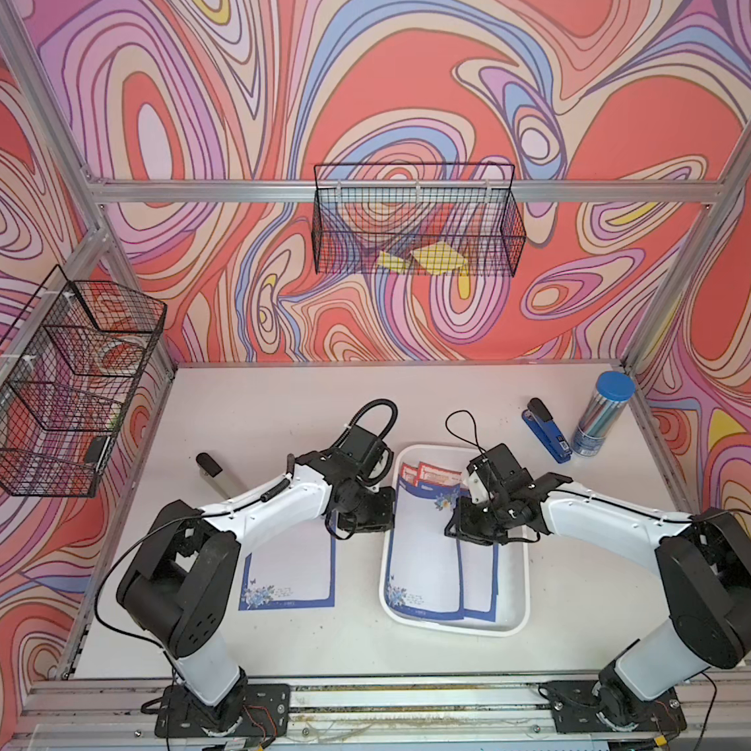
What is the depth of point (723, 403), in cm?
93.6
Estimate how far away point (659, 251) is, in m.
1.035
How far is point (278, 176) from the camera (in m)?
0.919
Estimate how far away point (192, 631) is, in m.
0.460
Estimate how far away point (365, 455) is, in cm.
73.4
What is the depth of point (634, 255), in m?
1.052
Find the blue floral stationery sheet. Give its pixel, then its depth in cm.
(285, 571), 89.6 cm
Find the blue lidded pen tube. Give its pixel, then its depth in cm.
(614, 388), 92.6 cm
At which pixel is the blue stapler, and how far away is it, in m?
(553, 437), 1.047 m
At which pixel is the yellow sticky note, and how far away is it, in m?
(437, 257), 0.926 m
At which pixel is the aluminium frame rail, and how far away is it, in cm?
(100, 190), 89.0 cm
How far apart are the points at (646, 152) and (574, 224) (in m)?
0.166
